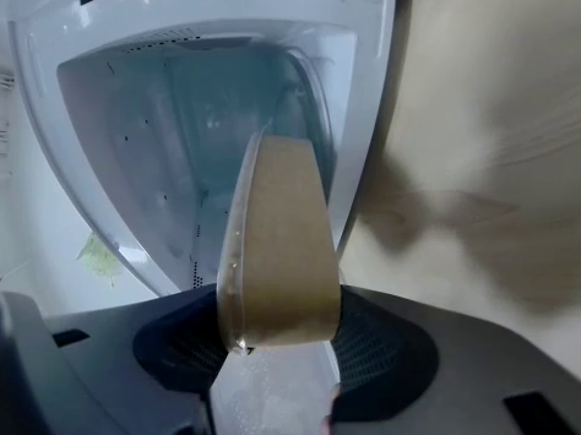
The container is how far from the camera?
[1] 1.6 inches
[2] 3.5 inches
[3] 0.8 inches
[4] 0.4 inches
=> 2
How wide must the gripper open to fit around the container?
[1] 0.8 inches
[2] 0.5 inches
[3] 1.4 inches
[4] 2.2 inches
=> 4
